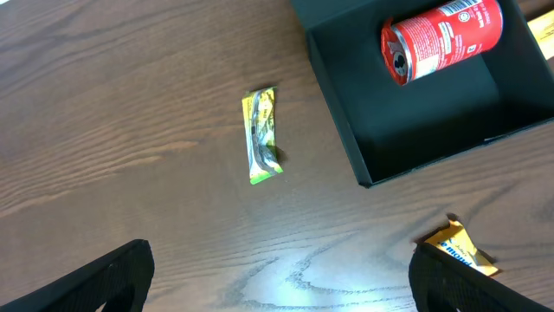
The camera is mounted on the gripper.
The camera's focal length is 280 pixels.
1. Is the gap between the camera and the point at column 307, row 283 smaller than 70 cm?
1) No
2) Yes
2) Yes
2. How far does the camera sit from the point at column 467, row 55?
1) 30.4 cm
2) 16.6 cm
1) 30.4 cm
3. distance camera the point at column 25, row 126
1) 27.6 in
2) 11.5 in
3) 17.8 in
3) 17.8 in
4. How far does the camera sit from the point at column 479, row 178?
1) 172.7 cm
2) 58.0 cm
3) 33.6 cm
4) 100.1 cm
3) 33.6 cm
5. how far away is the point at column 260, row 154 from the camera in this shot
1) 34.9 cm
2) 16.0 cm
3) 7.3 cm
1) 34.9 cm
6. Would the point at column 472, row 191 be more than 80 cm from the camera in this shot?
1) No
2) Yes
1) No
